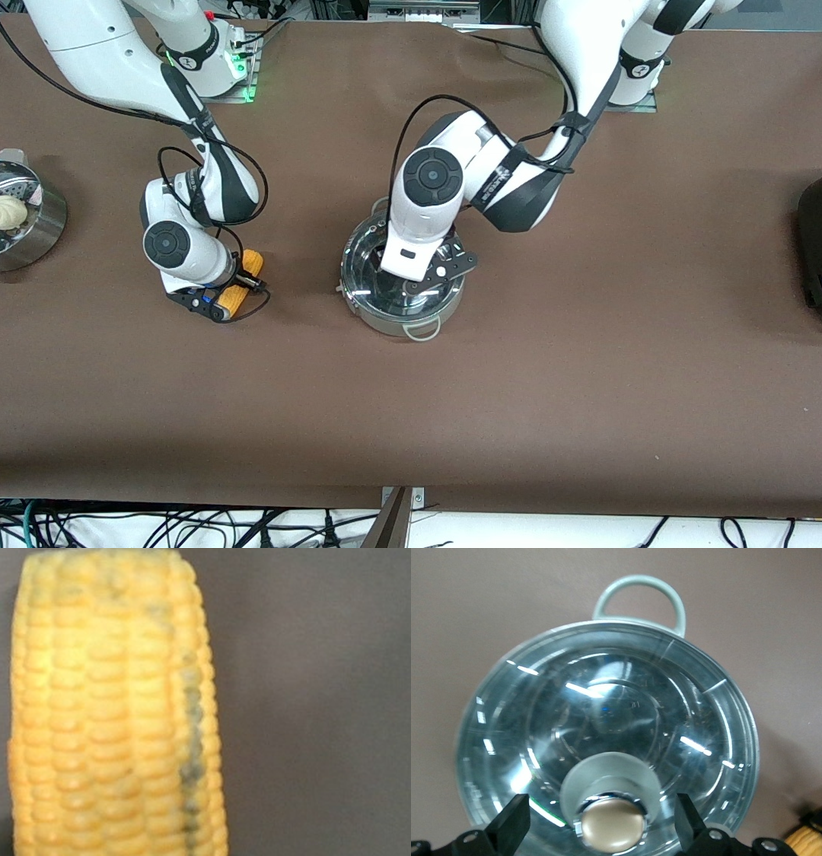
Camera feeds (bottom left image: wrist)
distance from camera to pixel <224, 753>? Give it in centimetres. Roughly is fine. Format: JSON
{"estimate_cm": 15}
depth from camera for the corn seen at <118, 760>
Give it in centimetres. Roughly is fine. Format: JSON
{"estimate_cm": 11}
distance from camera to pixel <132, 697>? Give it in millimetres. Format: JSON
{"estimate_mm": 107}
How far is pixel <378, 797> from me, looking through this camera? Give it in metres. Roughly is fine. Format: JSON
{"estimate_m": 0.16}
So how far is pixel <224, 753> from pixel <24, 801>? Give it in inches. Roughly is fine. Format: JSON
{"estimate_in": 2}
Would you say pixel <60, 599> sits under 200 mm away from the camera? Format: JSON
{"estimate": true}
